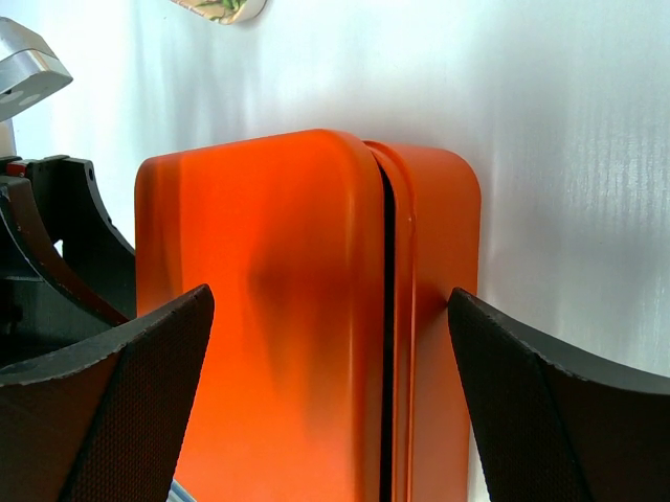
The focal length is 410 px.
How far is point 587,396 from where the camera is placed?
0.226 ft

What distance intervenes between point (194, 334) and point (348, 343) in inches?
1.99

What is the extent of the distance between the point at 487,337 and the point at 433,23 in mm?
130

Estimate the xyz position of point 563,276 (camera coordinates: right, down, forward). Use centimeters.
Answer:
(8.3, 1.0, 14.8)

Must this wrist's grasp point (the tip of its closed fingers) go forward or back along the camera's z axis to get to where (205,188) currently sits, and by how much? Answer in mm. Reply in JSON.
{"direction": "forward", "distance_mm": 24}

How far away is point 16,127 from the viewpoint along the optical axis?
621 mm

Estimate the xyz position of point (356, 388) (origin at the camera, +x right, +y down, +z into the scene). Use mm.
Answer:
(6, 43, 127)

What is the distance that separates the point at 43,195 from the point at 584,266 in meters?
0.26

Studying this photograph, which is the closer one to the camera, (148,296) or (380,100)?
(380,100)

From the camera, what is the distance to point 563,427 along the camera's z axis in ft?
0.25

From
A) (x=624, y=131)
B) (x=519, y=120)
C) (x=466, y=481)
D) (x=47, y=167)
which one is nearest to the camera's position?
(x=624, y=131)

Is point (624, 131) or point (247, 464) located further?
point (247, 464)

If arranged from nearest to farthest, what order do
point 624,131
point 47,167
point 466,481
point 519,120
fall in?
1. point 624,131
2. point 519,120
3. point 466,481
4. point 47,167

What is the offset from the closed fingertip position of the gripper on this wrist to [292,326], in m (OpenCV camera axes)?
(-0.013, 0.009, -0.006)

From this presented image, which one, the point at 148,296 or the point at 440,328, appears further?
the point at 148,296

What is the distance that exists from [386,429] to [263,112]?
0.620 ft

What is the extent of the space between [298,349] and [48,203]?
176 millimetres

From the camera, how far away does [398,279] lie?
0.13 metres

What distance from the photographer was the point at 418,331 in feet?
0.45

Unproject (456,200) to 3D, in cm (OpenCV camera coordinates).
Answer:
(4.4, -1.9, 15.1)

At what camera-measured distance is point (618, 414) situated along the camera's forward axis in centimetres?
6.2

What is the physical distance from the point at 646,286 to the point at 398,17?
0.470ft

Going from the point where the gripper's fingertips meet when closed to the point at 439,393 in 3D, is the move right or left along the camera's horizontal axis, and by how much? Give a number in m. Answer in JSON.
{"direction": "right", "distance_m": 0.040}

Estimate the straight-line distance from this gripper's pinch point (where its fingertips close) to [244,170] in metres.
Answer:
0.06

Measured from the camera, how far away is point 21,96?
0.18 m

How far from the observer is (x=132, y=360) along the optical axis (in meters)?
0.09

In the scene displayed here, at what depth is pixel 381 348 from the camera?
0.13 m
